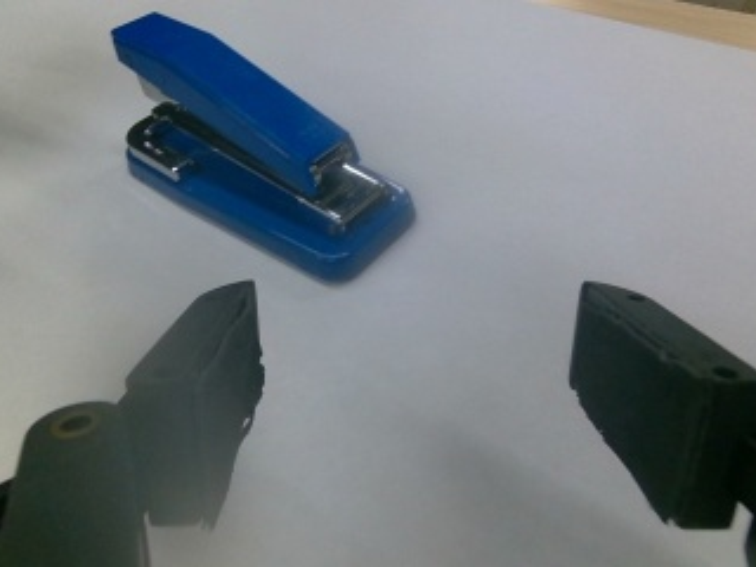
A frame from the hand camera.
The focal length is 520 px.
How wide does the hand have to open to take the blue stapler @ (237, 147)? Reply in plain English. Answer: roughly 2.3 inches
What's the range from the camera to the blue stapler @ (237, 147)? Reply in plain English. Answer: Its depth is about 7.8 inches.
